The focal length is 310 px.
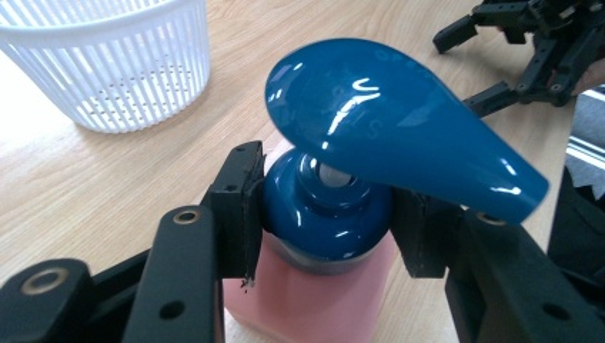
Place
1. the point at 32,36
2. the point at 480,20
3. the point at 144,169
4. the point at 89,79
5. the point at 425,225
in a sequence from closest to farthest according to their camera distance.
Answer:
the point at 425,225
the point at 32,36
the point at 89,79
the point at 144,169
the point at 480,20

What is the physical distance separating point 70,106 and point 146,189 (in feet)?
0.257

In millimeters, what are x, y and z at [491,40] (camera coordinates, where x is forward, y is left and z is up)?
(357, -222, 152)

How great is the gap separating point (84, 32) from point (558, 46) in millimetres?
332

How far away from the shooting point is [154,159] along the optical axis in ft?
0.784

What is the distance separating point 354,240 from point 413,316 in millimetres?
135

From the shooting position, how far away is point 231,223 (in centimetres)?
7.8

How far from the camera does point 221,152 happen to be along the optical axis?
0.809 ft

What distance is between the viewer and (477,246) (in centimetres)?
6.5

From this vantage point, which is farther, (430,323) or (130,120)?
(130,120)

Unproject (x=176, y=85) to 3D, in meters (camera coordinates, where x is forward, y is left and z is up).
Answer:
(0.238, 0.096, 0.066)

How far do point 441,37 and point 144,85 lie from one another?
0.286m

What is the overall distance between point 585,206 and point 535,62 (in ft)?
0.471

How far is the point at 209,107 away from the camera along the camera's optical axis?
272 millimetres

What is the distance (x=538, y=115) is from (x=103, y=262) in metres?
0.381

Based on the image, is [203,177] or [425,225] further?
[203,177]

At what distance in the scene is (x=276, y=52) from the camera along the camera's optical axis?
0.321 metres

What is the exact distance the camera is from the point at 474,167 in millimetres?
55

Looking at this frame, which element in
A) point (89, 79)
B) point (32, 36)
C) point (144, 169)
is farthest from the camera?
point (144, 169)

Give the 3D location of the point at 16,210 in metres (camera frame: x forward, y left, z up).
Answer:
(0.210, 0.195, -0.027)

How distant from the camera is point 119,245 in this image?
20.1 cm

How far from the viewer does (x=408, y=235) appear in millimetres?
85

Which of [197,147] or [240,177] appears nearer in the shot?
[240,177]
